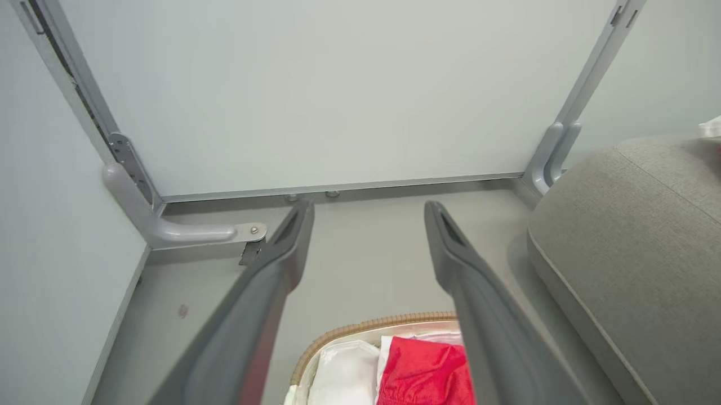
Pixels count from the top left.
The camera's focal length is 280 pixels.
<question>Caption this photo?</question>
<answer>A robot gripper hovers near a container of red and white cloth, with pale panels behind it.</answer>
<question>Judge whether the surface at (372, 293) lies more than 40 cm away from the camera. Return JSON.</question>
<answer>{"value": true}</answer>
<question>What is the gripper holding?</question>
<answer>The gripper is open and doesn't appear to be holding anything.</answer>
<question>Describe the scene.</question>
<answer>Two dark grey gripper fingers reach into a view of a grey surface enclosed by pale panels with grey metal brackets. A rounded container with a tan rim sits at the bottom, holding white and red fabric. A grey upholstered piece with light piping is on the right.</answer>
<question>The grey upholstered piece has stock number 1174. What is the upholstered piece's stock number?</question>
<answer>Its stock number is 1174.</answer>
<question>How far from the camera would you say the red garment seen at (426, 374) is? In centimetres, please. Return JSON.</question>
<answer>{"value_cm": 34.6}</answer>
